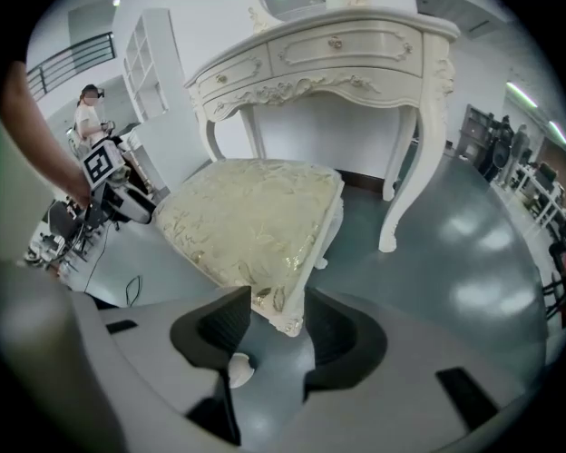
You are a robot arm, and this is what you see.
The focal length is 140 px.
| distance camera to pixel (334, 105) | 55 centimetres |
| range to pixel (282, 147) | 91 centimetres |
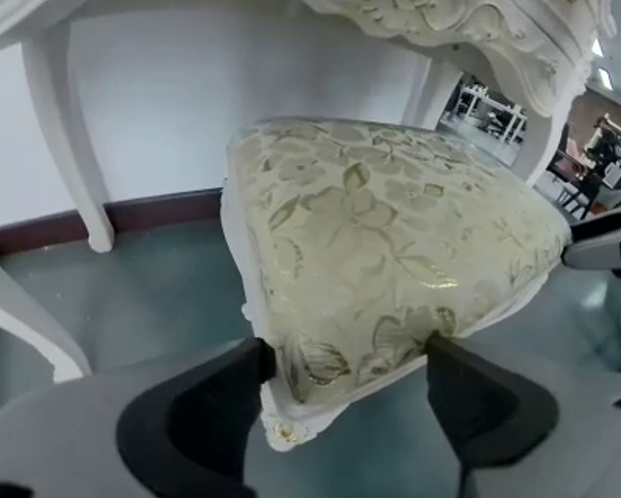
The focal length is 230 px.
| distance camera to pixel (233, 289) | 57 centimetres |
| range to pixel (369, 46) | 46 centimetres |
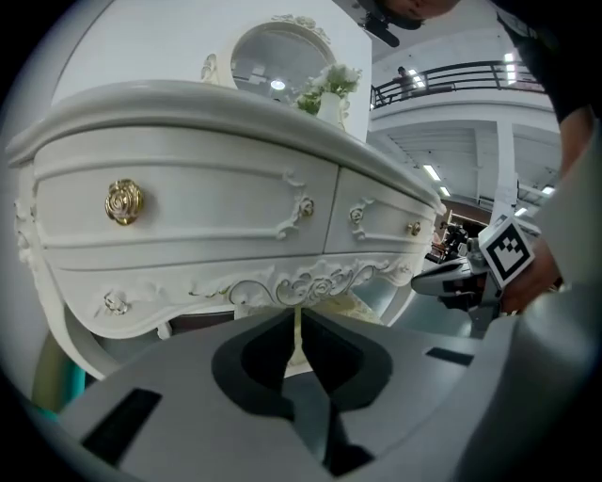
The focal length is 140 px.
| distance camera to pixel (213, 149) | 8 centimetres |
| range to pixel (398, 180) | 17 centimetres |
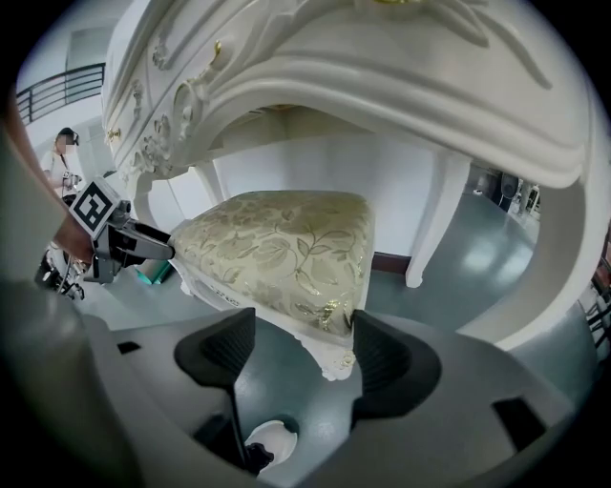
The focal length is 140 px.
| distance camera to pixel (357, 336) | 7 centimetres |
| range to the gold leafy cushion at (285, 249) | 11 centimetres |
